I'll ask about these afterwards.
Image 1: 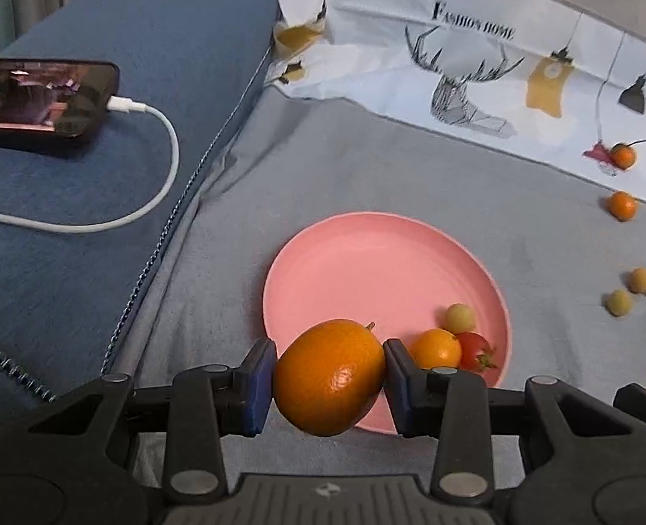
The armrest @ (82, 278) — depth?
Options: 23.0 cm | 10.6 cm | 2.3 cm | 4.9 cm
23.0 cm
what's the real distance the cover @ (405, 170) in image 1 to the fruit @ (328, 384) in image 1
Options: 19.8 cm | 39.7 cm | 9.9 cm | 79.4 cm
39.7 cm
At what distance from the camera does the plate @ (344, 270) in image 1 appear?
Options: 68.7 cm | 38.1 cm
38.1 cm
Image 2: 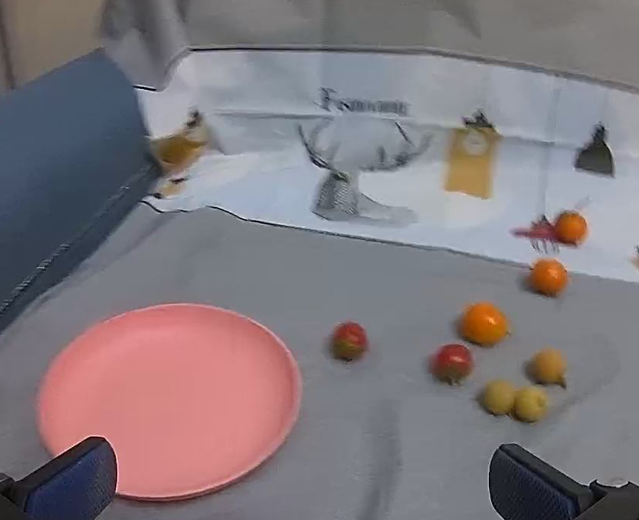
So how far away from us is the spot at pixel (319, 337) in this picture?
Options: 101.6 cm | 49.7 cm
49.7 cm
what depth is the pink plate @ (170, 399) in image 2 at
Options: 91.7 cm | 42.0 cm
42.0 cm
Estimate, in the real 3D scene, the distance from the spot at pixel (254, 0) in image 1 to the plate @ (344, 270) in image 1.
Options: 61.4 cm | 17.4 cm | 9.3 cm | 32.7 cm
32.7 cm
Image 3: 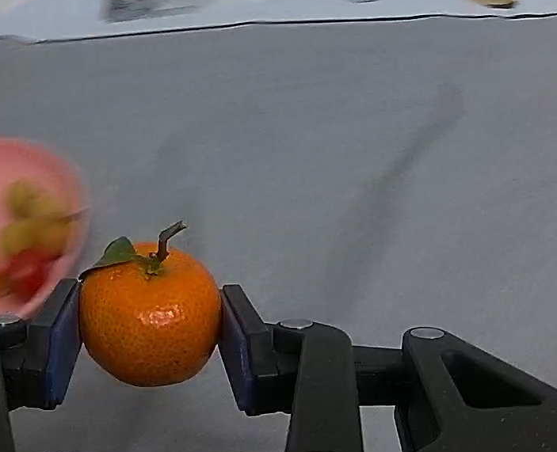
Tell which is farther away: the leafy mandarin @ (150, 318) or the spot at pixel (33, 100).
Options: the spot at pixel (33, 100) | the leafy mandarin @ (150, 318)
the spot at pixel (33, 100)
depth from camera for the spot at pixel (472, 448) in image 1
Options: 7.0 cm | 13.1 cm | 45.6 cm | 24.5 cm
7.0 cm
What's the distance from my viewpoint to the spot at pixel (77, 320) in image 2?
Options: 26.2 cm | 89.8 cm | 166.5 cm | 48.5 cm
48.5 cm
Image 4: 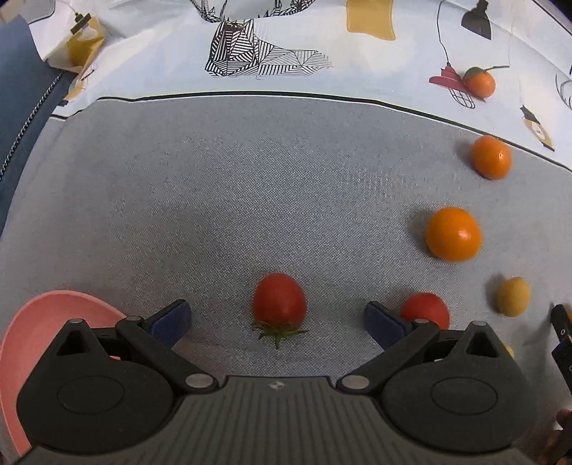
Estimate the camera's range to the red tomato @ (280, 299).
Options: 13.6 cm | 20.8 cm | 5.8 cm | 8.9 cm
13.6 cm
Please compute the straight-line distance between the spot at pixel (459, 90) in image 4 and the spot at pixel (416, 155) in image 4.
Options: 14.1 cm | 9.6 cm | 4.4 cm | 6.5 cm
14.1 cm
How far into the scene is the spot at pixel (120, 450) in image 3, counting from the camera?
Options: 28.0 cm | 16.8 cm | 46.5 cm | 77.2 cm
28.0 cm
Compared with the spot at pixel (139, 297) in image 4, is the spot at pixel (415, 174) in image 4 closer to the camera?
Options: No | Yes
No
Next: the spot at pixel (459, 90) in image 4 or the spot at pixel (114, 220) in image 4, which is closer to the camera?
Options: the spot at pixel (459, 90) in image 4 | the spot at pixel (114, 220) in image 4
the spot at pixel (114, 220) in image 4
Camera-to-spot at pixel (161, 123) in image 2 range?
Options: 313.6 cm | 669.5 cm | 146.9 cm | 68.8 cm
68.8 cm
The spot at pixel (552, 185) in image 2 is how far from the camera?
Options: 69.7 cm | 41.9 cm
69.7 cm
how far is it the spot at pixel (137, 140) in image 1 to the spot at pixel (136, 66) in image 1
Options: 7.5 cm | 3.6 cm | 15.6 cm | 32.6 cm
7.5 cm
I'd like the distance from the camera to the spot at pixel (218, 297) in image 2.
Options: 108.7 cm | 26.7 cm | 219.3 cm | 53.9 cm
53.9 cm
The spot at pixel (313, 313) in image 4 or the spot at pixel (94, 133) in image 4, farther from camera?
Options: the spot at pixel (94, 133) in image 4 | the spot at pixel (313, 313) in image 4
the spot at pixel (94, 133) in image 4
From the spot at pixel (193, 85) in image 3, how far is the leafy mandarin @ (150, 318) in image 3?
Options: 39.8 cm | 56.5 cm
39.8 cm
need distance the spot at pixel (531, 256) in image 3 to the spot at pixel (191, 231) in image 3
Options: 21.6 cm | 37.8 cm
21.6 cm
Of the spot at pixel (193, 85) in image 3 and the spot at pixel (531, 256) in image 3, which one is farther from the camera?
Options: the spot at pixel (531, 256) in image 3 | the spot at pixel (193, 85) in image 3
the spot at pixel (193, 85) in image 3
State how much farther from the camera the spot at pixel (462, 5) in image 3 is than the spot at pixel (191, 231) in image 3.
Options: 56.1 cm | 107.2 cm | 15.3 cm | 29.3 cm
15.3 cm
